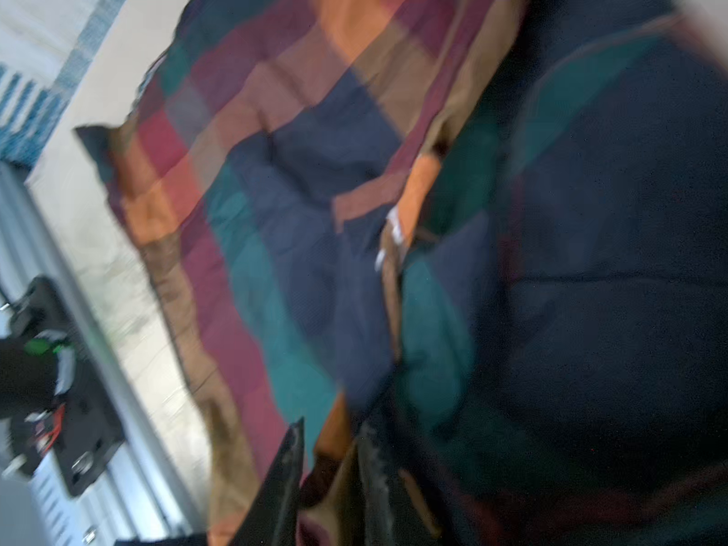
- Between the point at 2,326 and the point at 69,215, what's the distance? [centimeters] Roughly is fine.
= 15
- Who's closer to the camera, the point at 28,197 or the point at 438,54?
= point at 438,54
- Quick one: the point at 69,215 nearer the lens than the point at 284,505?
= nope
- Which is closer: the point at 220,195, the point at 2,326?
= point at 220,195
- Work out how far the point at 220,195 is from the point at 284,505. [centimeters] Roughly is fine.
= 19
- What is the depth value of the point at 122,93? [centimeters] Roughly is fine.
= 29
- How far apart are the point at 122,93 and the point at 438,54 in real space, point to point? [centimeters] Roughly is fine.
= 32
